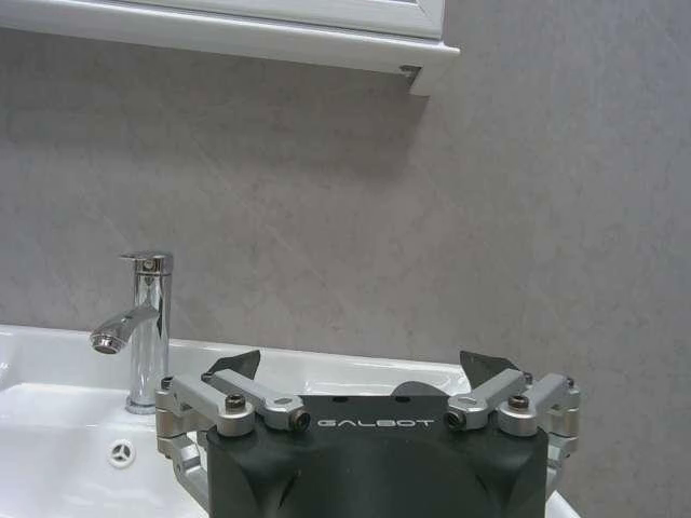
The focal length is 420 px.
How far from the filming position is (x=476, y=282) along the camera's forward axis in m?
0.590

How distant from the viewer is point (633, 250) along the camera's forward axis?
1.957ft

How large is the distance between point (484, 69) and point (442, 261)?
271 millimetres

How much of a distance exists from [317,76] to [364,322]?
341 millimetres

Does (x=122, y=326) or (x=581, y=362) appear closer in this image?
(x=122, y=326)

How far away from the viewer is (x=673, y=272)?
600 mm

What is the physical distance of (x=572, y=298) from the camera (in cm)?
59.7

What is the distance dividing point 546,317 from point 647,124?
0.308 metres

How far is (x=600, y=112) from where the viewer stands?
1.918 ft

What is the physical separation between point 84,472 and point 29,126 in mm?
442

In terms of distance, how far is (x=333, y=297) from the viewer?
58.1 centimetres

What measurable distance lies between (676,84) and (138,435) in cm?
83.2

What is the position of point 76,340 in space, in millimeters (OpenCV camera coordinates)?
(-348, 103, 548)

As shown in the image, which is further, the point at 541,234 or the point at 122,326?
the point at 541,234

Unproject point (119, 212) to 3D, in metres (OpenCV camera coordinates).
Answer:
(-0.299, -0.068, 0.563)

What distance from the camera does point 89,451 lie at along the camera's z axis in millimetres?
452

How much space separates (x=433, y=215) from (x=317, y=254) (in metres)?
0.168

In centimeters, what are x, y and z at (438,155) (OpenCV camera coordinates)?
(13.5, -14.7, 57.8)

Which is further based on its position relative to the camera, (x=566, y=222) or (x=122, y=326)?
(x=566, y=222)

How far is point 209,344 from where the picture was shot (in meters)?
0.569

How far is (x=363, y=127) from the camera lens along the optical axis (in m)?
0.571
